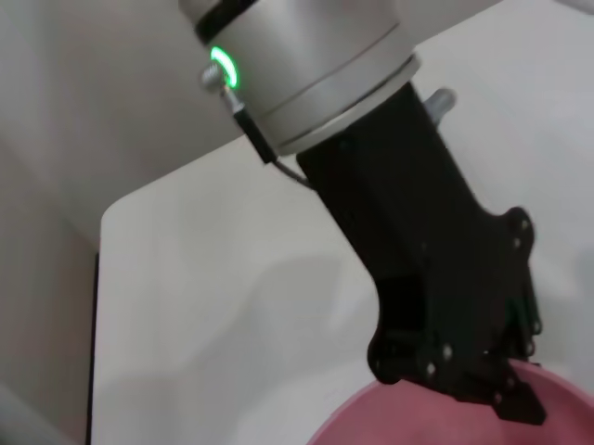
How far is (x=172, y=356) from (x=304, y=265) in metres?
0.135

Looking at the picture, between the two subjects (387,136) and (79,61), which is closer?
(387,136)

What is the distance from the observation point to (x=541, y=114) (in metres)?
0.501

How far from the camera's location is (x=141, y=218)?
644 mm

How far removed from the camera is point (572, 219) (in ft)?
1.357

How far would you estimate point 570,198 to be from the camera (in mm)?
427

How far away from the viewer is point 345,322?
431 mm

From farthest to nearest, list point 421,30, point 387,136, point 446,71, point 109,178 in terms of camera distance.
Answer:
point 109,178 > point 421,30 > point 446,71 > point 387,136

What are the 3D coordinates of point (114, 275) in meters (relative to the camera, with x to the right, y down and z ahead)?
(-0.193, 0.053, 0.579)

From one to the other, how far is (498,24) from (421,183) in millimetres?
509

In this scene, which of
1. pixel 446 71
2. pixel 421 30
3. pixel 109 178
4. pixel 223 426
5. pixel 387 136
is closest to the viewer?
pixel 387 136

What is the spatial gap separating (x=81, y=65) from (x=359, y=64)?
3.169 feet

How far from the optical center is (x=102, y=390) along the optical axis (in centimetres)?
47.2

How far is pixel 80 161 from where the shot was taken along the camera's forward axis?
3.901 feet

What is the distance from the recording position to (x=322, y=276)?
47.2 centimetres

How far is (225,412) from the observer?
1.355 feet

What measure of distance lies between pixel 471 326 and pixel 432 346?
19mm

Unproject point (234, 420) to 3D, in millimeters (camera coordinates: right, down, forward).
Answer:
(-49, 141, 406)

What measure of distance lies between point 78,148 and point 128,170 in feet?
0.347

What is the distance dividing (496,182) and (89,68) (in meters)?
0.828

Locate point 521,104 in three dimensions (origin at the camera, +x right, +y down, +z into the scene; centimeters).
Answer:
(20.0, -11.0, 52.1)

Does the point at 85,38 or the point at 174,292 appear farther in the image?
the point at 85,38

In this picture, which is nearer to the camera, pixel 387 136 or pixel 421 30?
pixel 387 136
